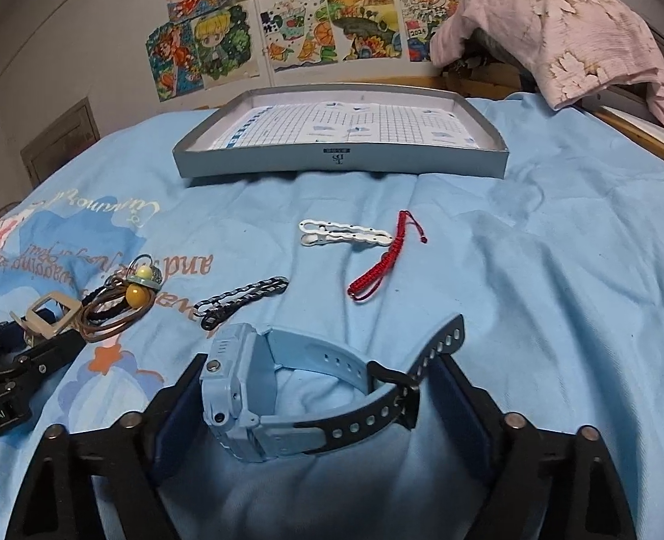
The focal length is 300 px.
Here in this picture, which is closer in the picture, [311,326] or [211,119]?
[311,326]

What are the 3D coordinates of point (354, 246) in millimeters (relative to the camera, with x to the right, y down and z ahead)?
(14, -14, 183)

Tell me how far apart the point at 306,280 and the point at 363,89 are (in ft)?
1.307

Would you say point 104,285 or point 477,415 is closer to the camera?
point 477,415

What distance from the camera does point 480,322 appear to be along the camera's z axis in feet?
0.386

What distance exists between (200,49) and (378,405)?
1.418 m

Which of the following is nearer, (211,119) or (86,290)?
(86,290)

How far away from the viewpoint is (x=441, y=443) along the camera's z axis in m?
0.085

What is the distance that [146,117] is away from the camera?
1.125m

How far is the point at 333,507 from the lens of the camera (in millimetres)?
76

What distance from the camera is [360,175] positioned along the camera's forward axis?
273 millimetres

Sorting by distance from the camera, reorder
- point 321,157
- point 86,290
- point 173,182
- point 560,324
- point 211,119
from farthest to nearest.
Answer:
point 211,119
point 173,182
point 321,157
point 86,290
point 560,324

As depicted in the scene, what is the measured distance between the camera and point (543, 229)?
6.09 inches

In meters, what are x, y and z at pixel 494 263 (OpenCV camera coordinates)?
(0.089, -0.004, 0.148)

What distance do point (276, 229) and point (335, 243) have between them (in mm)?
52

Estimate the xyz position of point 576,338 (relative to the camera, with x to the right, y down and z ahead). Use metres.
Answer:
(0.106, 0.028, 0.096)

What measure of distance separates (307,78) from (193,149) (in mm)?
945

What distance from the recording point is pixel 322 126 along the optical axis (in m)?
0.363

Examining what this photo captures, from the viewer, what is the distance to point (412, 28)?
2.843ft

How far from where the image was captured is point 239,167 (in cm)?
27.8

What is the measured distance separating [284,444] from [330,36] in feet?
4.185

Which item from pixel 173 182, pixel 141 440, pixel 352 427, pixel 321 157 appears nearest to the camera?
pixel 141 440

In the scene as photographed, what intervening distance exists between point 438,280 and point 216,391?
0.113m
